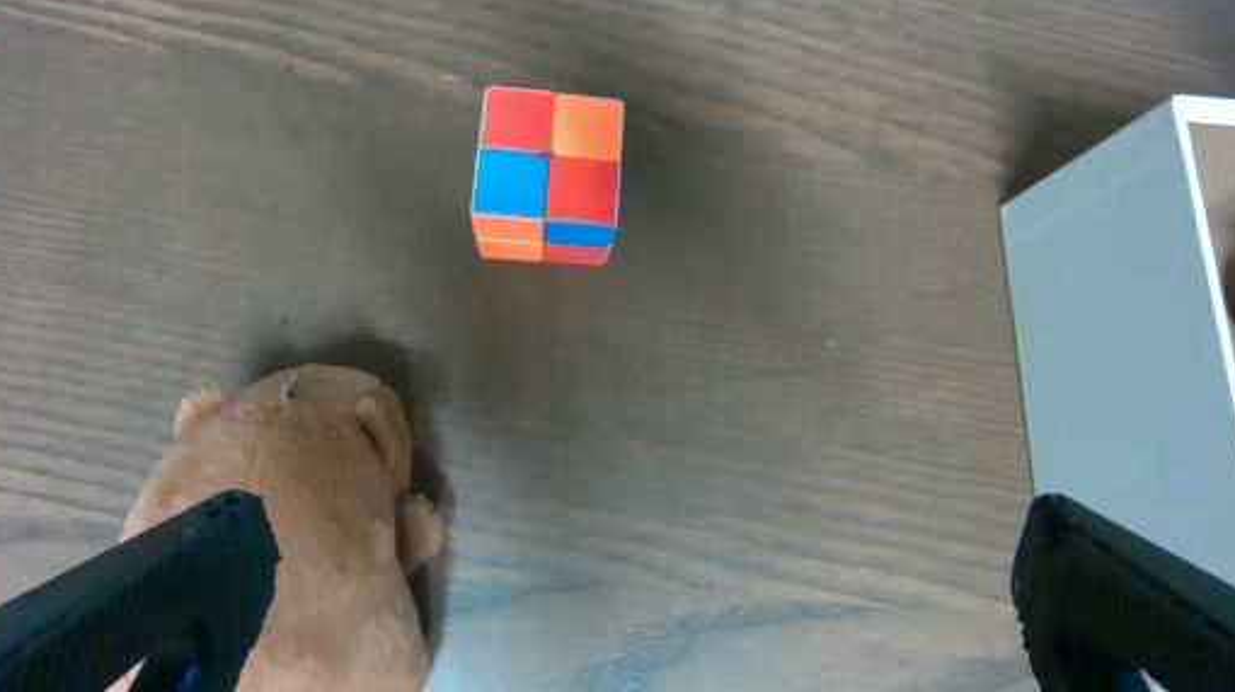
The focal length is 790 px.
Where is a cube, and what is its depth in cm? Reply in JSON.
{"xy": [548, 146], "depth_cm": 27.4}
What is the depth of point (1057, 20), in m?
0.38
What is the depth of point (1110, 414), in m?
0.27
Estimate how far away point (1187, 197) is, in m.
0.24
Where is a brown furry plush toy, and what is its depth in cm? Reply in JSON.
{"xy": [301, 441], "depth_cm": 21.5}
